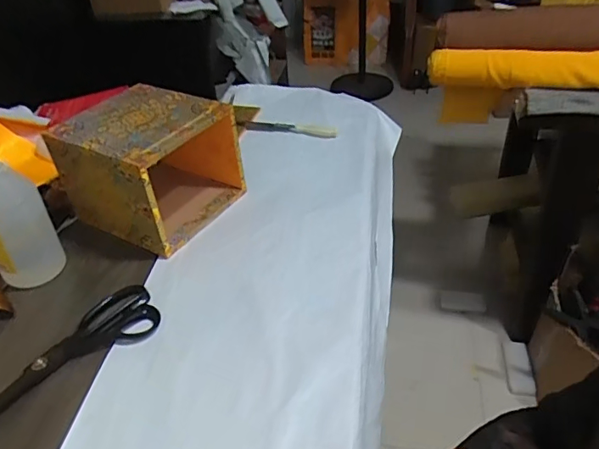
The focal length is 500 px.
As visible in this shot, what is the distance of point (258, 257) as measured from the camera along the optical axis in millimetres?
637

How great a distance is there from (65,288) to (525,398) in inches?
43.85

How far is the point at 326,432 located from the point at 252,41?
4.767 feet

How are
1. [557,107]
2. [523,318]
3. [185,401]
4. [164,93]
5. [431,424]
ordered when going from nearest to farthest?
1. [185,401]
2. [164,93]
3. [557,107]
4. [431,424]
5. [523,318]

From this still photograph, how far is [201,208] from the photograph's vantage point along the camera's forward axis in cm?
72.5

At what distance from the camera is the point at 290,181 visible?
776 mm

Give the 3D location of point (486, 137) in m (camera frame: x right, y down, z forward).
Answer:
(0.837, -0.389, 2.244)

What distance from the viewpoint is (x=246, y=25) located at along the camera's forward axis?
1665mm

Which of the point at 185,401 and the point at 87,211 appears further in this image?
the point at 87,211

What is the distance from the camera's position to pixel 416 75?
265.5 centimetres

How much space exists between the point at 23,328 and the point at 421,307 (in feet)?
3.70

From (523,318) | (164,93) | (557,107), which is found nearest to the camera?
(164,93)

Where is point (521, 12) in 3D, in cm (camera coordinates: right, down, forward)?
(45.0, -43.1, 101.6)

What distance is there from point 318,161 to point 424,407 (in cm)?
72.9

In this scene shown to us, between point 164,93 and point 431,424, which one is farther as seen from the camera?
point 431,424

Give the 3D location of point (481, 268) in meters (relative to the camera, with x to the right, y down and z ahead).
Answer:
(0.554, 0.133, 1.526)

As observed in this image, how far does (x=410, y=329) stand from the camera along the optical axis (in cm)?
139.6

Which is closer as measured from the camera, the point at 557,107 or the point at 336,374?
the point at 336,374

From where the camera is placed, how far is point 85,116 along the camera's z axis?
0.68m

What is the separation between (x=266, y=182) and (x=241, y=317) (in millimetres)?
258

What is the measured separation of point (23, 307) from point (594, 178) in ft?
3.98

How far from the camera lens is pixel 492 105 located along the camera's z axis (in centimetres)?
106.4

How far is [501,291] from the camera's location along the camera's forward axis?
1487 mm
